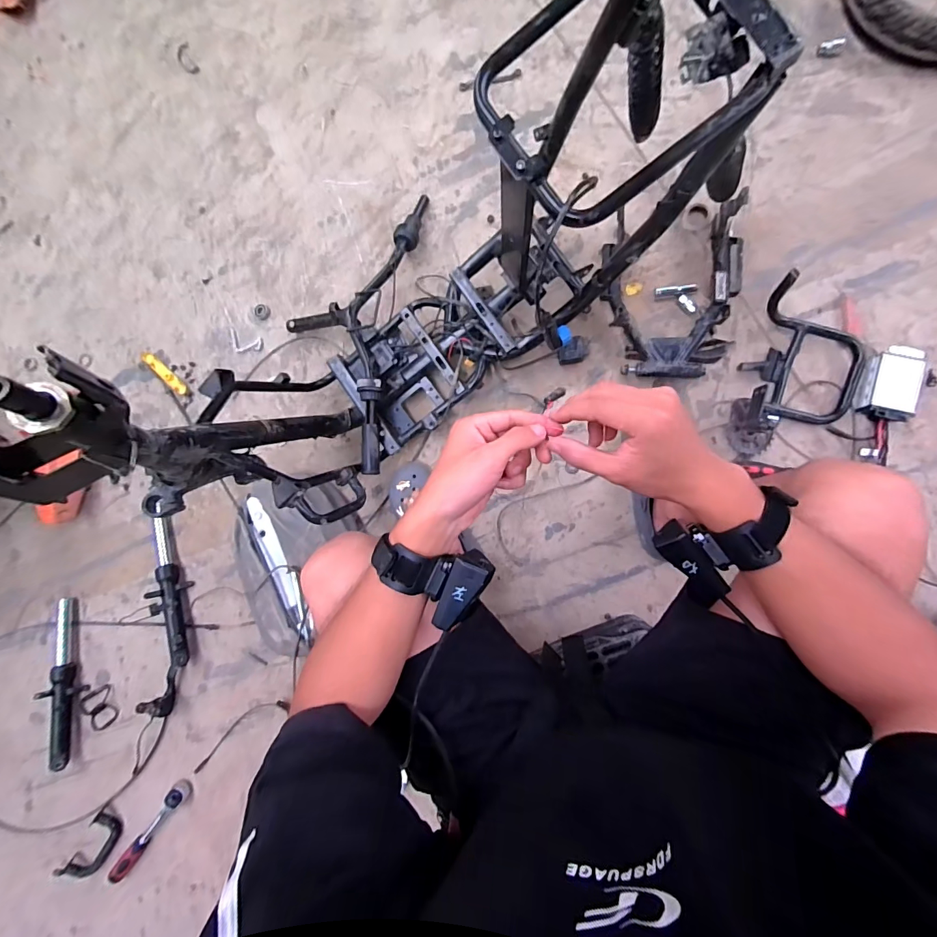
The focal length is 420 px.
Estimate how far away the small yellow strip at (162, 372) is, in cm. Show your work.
Edges: (144, 353), (187, 396)
Real size parallel to the image plane ~ 14.6 cm
Size in pixels = sqrt((187 - 144)**2 + (396 - 353)**2) = 61 px
Distance from the camera = focal length * real size / size in pixels = 420 * 14.6 / 61 = 100.5 cm
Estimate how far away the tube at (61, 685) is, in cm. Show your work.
Edges: (75, 598), (50, 771)
Real size parallel to the image plane ~ 38.1 cm
Size in pixels = sqrt((75 - 50)**2 + (771 - 598)**2) = 175 px
Distance from the camera = focal length * real size / size in pixels = 420 * 38.1 / 175 = 91.4 cm
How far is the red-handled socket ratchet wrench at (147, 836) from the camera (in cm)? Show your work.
Edges: (190, 781), (109, 882)
Real size parallel to the image plane ~ 27.1 cm
Size in pixels = sqrt((190 - 109)**2 + (882 - 781)**2) = 129 px
Distance from the camera = focal length * real size / size in pixels = 420 * 27.1 / 129 = 88.2 cm
